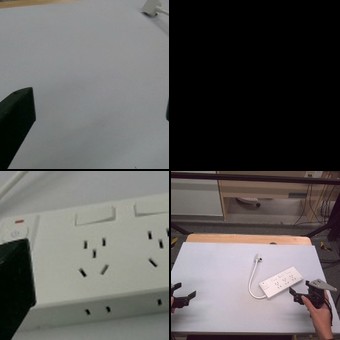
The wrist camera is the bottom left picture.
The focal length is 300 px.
Is it the case that the point at x=164, y=288 is closer to the camera than the point at x=30, y=218?
A: Yes
B: No

A

Is it the case that the point at x=96, y=183 is closer to the camera than the strip at pixel x=160, y=243?
A: Yes
B: No

B

Is it the case that the point at x=127, y=312 is closer to the camera than the point at x=32, y=175?
A: Yes
B: No

A

Is it the case that the point at x=106, y=198 is closer to the camera than the point at x=90, y=218?
A: No
B: Yes

A

